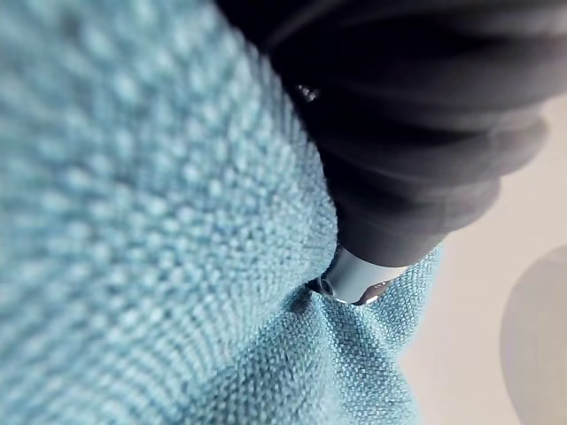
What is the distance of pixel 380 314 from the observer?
0.365 ft

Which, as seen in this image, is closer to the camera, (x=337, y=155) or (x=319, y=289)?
(x=337, y=155)

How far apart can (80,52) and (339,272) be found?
0.08 meters

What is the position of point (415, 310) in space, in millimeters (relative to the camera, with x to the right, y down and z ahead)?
(56, 41, 121)

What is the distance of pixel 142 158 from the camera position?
0.04 meters

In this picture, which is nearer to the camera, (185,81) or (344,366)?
(185,81)

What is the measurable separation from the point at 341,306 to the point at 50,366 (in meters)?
0.08

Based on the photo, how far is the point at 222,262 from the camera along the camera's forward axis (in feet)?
0.20

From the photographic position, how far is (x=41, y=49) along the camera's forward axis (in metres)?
0.04

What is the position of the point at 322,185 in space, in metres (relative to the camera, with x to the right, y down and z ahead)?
(0.009, -0.009, 0.071)

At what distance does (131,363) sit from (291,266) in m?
0.04

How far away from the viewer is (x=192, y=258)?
0.06 meters

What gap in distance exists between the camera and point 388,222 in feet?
0.23

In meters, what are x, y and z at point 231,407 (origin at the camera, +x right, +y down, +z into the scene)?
(-0.015, 0.048, 0.068)

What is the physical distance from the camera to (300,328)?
0.266ft

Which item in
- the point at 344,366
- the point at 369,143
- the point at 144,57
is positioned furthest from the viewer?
the point at 344,366

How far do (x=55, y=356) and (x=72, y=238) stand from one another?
1.9cm

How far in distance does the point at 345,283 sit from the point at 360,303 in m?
0.01

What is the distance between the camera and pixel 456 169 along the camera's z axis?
0.06 m

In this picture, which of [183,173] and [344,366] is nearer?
[183,173]

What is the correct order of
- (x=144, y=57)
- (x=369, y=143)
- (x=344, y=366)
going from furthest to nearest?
(x=344, y=366) → (x=369, y=143) → (x=144, y=57)

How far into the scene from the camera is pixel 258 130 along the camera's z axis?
0.179 ft
